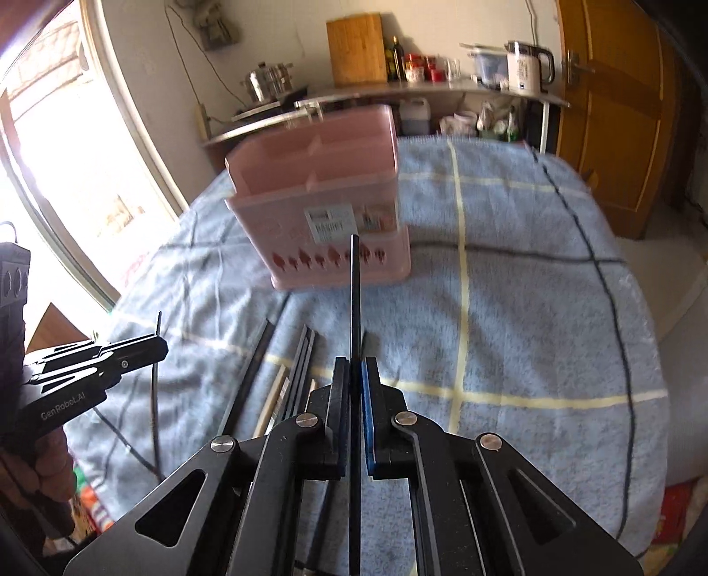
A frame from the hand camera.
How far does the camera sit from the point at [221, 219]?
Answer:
It's roughly 16.6 in from the lens.
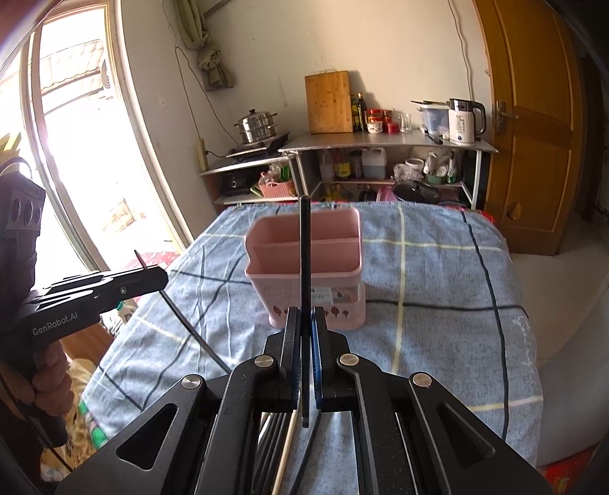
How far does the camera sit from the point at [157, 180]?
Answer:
It's roughly 49.8 in from the lens.
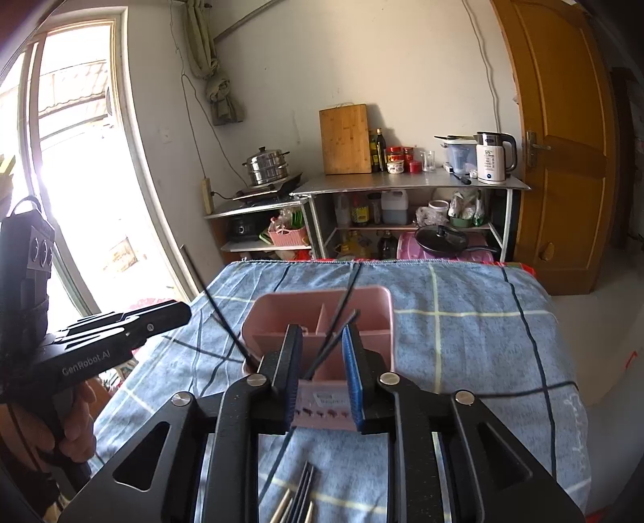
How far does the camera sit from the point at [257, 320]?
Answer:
It's roughly 10.4 in from the lens.
